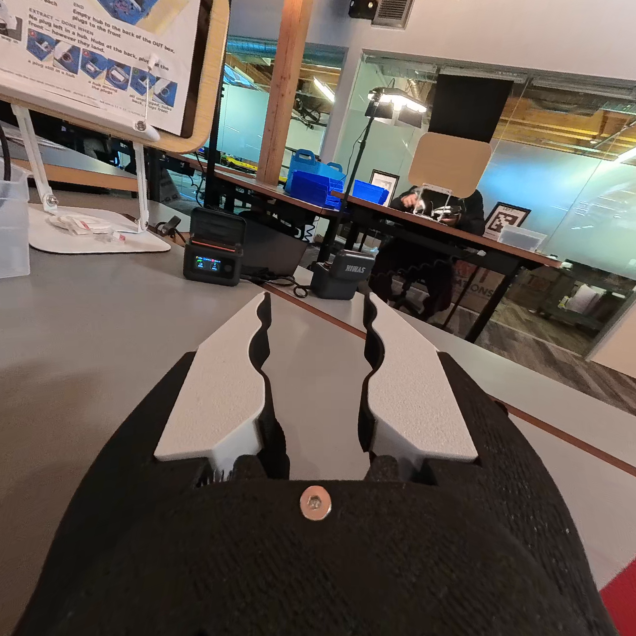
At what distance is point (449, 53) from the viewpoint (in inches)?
111.21

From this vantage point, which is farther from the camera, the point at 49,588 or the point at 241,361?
the point at 241,361

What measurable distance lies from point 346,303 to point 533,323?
4592 millimetres

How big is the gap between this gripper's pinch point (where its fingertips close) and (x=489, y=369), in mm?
357

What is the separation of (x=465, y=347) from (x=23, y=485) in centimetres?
49.4

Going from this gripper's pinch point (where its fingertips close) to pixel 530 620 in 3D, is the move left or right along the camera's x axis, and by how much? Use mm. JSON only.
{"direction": "right", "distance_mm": 30}

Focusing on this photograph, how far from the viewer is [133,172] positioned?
3085 mm

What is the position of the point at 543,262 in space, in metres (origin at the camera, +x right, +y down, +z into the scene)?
(1.045, -0.258, 1.236)

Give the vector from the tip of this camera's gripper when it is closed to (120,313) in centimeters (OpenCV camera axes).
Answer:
(-19.6, 0.9, 11.2)

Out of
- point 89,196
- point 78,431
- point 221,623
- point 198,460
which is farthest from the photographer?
point 89,196

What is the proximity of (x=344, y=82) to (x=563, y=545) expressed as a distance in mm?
4467

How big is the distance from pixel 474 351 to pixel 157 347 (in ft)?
1.469

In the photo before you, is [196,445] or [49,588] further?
[196,445]

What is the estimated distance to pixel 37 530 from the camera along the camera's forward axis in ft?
0.381

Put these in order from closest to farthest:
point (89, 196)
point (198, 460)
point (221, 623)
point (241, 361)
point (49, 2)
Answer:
point (221, 623) < point (198, 460) < point (241, 361) < point (49, 2) < point (89, 196)

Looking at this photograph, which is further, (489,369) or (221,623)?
(489,369)

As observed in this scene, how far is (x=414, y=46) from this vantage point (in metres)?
2.932

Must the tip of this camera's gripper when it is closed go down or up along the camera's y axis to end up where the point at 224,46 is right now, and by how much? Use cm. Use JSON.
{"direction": "up", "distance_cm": 36.1}

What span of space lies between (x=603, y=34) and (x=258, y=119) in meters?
3.841

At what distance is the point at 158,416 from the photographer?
7.1 cm

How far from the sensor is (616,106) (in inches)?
99.46

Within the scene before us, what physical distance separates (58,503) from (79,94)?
46.6 cm

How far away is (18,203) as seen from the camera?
0.794 ft

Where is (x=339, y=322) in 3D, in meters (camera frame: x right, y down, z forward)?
(0.032, 0.007, 0.391)

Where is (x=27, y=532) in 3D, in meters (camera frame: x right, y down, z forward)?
(-0.125, 0.092, 0.115)

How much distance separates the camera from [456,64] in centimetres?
286.0

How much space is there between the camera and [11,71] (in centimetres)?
32.5
